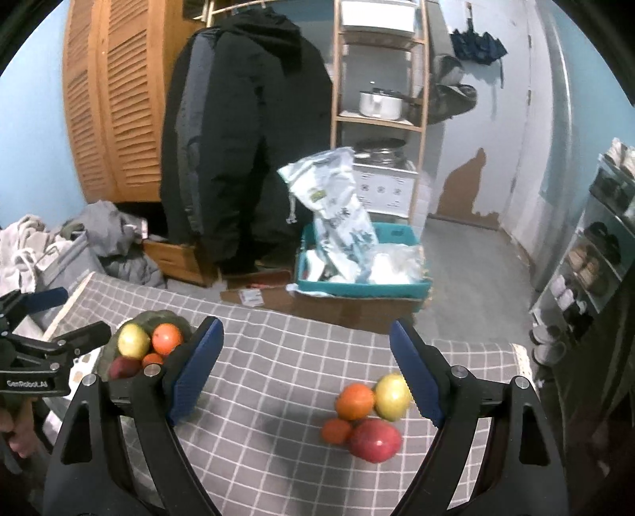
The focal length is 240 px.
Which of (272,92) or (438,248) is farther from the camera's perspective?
(438,248)

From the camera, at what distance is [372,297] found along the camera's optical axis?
1.958 ft

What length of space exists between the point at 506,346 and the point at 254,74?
0.873 meters

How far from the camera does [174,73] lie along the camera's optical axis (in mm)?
505

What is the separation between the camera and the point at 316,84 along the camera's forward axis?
0.701m

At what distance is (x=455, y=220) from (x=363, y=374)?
5.261ft

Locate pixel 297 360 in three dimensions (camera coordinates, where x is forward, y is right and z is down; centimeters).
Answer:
(40.6, -1.8, 18.3)

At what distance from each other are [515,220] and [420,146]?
131.1cm

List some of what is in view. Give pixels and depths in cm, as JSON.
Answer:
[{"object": "yellow-green apple", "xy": [392, 396], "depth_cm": 30.3}, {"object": "small tangerine", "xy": [336, 431], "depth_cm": 28.0}, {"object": "grey checked cloth", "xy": [278, 357], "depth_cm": 40.6}, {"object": "red apple", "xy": [374, 439], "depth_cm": 24.5}]

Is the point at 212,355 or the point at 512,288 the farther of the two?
the point at 512,288

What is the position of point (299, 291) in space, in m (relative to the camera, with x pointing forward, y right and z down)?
(0.609, -0.021, 0.088)

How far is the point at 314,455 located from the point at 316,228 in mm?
507

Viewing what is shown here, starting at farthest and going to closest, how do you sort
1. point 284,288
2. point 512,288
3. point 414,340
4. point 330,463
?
point 512,288 > point 284,288 > point 330,463 > point 414,340

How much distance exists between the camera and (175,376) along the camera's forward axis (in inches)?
2.63

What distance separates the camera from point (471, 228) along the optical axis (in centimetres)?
150.3

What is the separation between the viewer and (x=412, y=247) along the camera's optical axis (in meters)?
0.548

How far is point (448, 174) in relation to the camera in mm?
1375

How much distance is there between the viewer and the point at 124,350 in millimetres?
352
